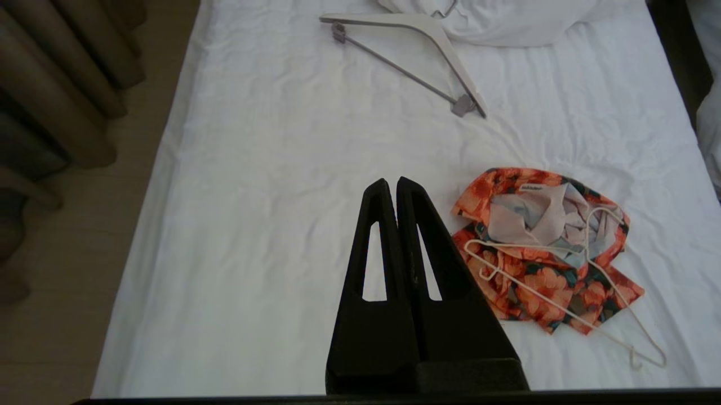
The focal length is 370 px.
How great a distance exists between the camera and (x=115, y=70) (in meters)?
1.30

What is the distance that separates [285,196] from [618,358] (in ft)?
2.12

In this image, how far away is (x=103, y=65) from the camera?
4.078 ft

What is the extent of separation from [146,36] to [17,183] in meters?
0.86

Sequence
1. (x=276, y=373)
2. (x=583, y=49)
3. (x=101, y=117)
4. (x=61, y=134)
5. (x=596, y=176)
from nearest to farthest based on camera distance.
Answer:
(x=276, y=373) < (x=596, y=176) < (x=583, y=49) < (x=61, y=134) < (x=101, y=117)

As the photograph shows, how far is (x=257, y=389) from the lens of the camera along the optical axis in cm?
55.1

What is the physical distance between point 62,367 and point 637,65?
1.77 meters

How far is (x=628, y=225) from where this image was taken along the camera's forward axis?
686 mm

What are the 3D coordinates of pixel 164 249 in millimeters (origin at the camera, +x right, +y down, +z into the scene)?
(-332, 69, 614)

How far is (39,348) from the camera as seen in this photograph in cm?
105.1

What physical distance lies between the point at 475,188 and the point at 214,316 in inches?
19.62

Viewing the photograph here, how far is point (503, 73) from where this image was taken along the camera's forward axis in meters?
0.87

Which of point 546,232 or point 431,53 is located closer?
point 546,232

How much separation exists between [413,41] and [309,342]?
0.70 meters

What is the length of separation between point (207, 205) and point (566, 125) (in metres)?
0.78

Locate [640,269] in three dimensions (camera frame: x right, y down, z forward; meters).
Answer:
(0.523, 0.115, 0.683)

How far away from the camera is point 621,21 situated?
3.232 ft

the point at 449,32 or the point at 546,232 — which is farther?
the point at 449,32

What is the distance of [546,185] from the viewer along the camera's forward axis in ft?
2.24

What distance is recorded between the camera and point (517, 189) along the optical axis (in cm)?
69.2

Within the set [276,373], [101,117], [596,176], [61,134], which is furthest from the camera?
[101,117]

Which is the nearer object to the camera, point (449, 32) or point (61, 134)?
point (449, 32)

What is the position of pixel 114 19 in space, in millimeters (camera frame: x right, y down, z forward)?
(-829, -634, 1215)
